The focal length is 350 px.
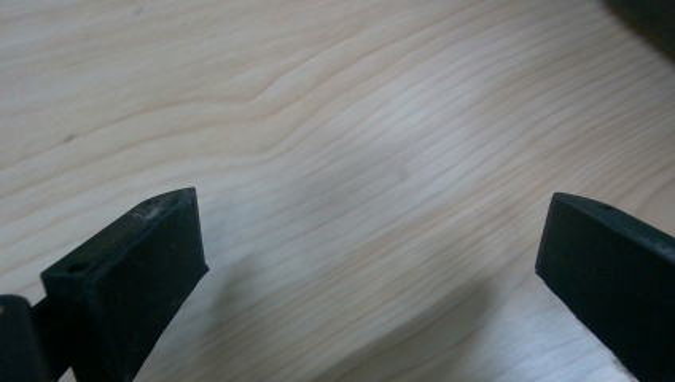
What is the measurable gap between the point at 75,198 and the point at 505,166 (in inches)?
6.02

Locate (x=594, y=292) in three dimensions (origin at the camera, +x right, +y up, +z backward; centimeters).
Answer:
(5.4, -2.1, -7.1)

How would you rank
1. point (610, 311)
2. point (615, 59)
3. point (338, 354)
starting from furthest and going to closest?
1. point (615, 59)
2. point (338, 354)
3. point (610, 311)

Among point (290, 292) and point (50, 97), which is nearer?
point (290, 292)

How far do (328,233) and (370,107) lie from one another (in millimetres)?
55

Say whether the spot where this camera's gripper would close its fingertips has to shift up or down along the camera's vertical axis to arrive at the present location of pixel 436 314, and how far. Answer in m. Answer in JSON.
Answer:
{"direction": "down", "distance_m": 0.030}

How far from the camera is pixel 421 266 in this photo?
0.111 meters

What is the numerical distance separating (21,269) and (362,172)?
11.3 centimetres

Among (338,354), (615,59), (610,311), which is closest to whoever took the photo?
(610,311)

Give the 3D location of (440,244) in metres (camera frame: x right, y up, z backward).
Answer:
(0.034, -0.018, -0.115)

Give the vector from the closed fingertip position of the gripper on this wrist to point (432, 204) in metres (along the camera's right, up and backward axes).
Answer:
(0.023, 0.003, -0.007)

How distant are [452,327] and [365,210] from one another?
0.148ft

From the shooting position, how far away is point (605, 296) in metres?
0.069

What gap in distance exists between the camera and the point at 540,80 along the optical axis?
148mm

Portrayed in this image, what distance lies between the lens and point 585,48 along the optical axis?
15.7 centimetres

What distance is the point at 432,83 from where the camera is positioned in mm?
145

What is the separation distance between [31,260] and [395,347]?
4.55 inches

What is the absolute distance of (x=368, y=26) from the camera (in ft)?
0.520

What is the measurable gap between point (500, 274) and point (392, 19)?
0.398 feet

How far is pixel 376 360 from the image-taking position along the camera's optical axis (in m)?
0.099

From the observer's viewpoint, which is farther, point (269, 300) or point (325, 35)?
point (325, 35)

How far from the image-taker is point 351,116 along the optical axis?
0.136 metres

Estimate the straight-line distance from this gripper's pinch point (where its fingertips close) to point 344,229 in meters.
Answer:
0.009

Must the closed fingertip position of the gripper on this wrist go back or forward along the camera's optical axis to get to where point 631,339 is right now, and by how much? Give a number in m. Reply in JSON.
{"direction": "back", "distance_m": 0.049}

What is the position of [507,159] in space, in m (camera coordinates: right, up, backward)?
(0.064, 0.012, -0.130)

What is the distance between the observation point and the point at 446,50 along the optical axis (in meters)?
0.154

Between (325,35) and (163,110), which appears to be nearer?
(163,110)
